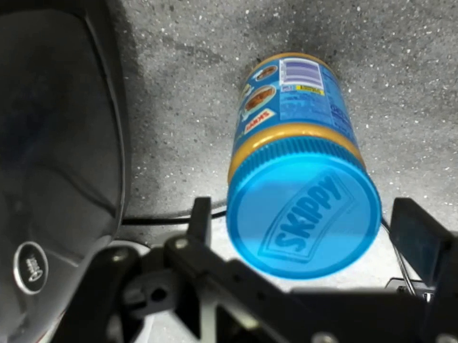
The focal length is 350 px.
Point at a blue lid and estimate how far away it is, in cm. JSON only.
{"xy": [303, 218], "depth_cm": 16.5}
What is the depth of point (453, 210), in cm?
33.3
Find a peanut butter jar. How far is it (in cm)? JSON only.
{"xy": [296, 95], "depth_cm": 19.3}
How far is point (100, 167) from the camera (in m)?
0.25
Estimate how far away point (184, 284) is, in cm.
10.8
